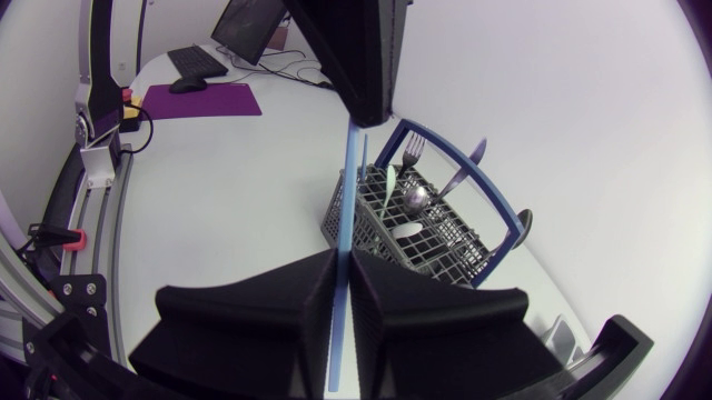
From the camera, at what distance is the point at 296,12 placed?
3.54 inches

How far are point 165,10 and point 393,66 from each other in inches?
100.93

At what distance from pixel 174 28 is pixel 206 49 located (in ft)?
3.766

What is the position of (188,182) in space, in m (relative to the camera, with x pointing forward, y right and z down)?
(0.378, -0.272, -0.008)

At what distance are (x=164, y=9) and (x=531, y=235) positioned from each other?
287.2 cm

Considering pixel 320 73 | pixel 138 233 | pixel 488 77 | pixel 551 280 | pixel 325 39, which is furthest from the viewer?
pixel 320 73

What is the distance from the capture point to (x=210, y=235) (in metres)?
0.325

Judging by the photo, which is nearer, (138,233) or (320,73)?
(138,233)

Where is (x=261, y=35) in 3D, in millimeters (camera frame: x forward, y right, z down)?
(752, -300, -547)

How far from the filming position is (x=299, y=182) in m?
0.479

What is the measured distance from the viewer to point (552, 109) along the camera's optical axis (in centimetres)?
49.2

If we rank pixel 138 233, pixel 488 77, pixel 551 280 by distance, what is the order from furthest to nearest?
1. pixel 488 77
2. pixel 551 280
3. pixel 138 233

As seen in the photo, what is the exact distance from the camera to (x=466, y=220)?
574 mm

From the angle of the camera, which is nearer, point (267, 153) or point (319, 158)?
point (267, 153)

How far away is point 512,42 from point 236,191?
0.829 meters

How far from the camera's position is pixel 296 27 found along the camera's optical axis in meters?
1.770

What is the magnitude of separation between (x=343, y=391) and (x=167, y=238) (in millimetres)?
306

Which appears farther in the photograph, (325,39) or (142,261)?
(142,261)

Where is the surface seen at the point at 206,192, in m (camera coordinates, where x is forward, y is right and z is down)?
(0.379, -0.234, 0.009)

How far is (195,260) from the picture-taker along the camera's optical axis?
286 millimetres

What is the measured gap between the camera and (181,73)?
0.692 metres

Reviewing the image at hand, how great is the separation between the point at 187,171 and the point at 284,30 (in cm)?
203.7

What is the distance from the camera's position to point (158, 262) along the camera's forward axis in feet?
0.845
